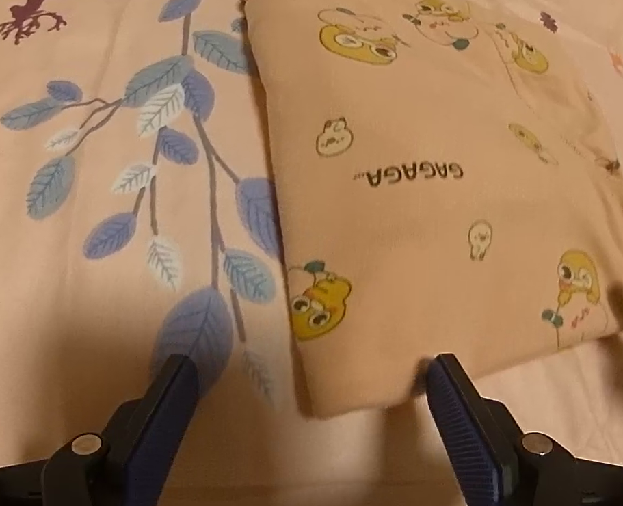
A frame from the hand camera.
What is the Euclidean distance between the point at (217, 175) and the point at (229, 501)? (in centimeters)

about 11.0 centimeters

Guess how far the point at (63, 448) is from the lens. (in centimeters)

about 7.0 centimeters

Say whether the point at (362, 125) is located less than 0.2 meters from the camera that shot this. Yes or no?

yes

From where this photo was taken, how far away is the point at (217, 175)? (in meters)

about 0.151 meters

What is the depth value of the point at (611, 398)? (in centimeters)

about 15.0 centimeters

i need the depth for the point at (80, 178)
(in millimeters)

about 136 millimeters

